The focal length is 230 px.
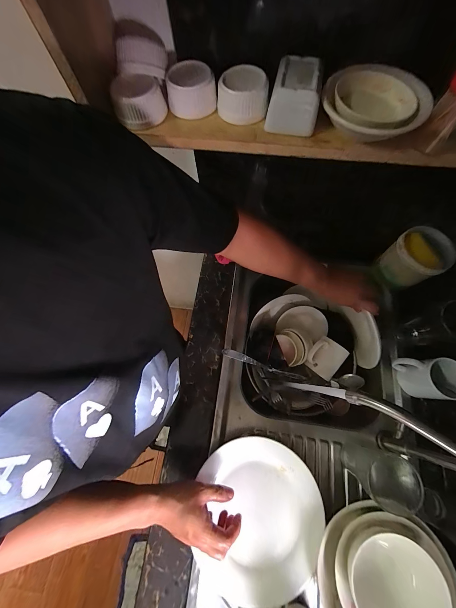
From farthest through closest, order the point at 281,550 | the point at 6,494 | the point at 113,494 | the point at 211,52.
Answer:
the point at 281,550 > the point at 113,494 > the point at 211,52 > the point at 6,494

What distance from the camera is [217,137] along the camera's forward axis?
30.4 centimetres

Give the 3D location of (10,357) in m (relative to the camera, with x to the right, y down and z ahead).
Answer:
(-0.177, 0.044, 0.186)

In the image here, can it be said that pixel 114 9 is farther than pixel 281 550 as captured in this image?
No

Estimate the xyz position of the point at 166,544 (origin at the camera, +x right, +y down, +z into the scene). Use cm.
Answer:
(-11.7, 46.0, 43.6)

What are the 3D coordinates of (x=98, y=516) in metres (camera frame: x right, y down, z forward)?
(-0.188, 0.308, 0.331)

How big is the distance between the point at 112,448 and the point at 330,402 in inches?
19.91

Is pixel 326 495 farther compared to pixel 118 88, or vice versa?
pixel 326 495

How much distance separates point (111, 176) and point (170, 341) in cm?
29.4

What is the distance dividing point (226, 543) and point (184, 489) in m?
0.094

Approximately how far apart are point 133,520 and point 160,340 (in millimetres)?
267

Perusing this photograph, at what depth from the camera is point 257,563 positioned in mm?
397

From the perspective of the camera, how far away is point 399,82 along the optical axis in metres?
0.280

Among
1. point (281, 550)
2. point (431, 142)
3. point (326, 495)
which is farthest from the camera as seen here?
point (326, 495)

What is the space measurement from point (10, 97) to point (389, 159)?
0.401m

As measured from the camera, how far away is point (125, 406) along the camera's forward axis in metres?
0.305

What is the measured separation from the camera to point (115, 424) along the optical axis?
0.302m

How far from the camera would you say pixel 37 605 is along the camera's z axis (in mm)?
945

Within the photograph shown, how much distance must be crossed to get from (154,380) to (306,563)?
1.333 feet

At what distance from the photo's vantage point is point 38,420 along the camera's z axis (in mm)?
216

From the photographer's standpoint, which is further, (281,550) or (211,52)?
(281,550)

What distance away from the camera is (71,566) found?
0.996 m

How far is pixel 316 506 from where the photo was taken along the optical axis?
0.412m
